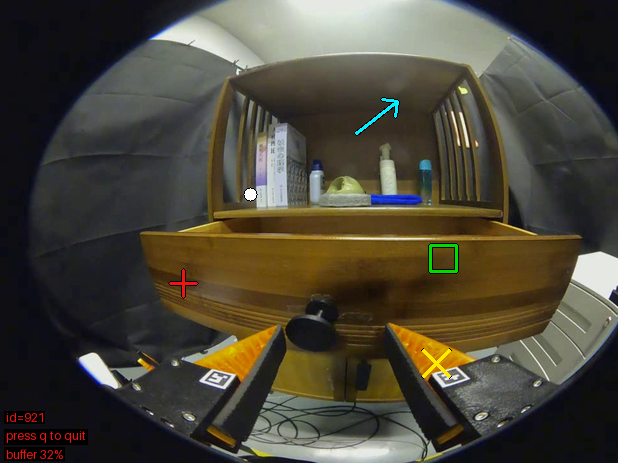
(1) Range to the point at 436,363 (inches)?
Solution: Approx. 2.8 inches.
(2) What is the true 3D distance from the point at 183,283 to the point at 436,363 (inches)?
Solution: Approx. 10.4 inches.
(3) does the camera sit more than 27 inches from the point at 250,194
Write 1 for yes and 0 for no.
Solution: 0
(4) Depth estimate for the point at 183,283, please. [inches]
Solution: Approx. 8.6 inches.
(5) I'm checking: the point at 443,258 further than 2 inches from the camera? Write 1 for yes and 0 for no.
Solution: 1
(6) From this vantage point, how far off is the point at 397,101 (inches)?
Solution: Approx. 18.8 inches.
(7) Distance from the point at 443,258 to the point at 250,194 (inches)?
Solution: Approx. 19.2 inches.
